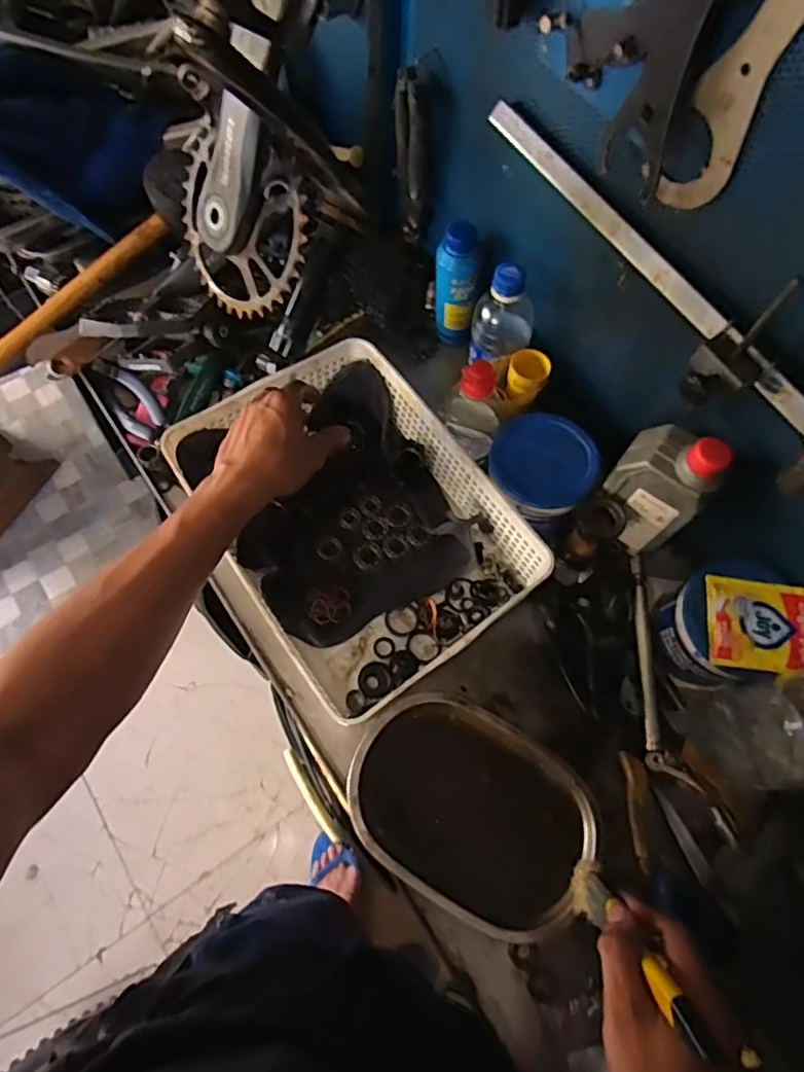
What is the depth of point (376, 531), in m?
0.572
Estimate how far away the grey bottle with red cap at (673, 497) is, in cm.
56.8
